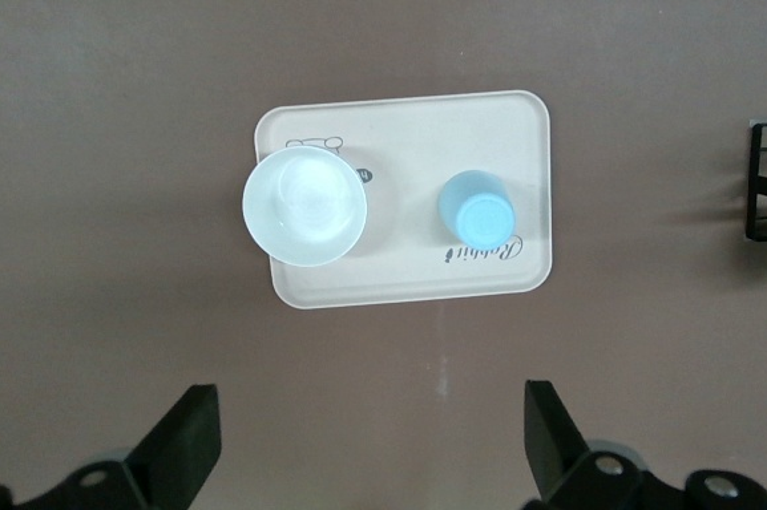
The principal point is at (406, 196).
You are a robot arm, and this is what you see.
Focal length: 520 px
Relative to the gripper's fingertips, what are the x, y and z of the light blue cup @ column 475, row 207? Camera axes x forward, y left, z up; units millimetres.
(300, -72, 53)
